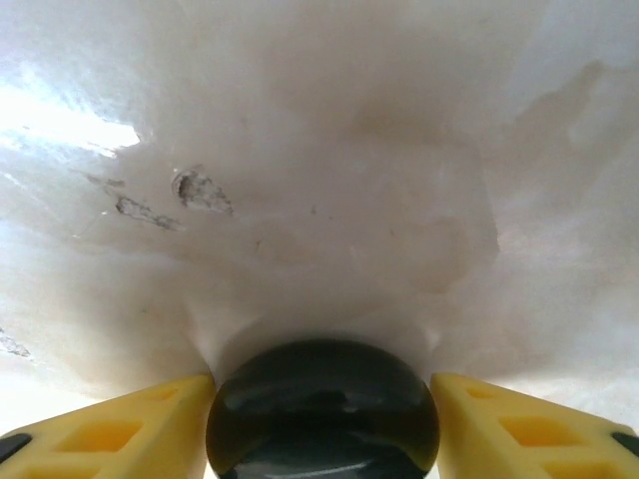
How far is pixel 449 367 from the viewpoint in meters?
0.091

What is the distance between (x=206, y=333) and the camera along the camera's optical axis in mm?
80

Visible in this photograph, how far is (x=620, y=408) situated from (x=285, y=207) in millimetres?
111

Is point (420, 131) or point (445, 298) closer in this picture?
point (420, 131)

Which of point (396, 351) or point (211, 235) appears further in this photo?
point (396, 351)

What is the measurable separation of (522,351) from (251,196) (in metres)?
0.071

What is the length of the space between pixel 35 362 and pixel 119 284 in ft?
0.103

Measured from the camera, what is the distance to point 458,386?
0.081 metres

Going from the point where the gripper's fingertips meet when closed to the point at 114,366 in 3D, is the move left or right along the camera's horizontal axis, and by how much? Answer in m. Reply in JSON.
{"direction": "left", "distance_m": 0.045}

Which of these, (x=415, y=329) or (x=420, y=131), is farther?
(x=415, y=329)

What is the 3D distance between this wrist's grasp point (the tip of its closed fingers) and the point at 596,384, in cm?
7.0

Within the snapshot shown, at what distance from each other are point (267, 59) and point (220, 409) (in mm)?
64

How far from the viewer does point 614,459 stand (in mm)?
57

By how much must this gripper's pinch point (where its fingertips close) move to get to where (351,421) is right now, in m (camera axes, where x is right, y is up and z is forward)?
(0.005, 0.003, -0.023)

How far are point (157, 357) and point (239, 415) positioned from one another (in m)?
0.023

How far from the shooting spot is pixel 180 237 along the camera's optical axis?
2.59 inches

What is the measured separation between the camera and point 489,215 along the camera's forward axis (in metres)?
0.067

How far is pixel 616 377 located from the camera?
9.8 cm

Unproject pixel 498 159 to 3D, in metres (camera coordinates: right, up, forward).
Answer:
(0.028, 0.013, 0.061)

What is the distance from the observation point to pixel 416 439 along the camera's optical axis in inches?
2.93

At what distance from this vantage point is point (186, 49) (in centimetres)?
4.9

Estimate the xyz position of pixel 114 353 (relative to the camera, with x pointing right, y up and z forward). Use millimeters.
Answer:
(-43, -23, 82)

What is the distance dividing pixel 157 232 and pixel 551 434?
0.077 metres

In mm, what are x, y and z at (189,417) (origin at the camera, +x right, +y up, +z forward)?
(-26, -34, 77)
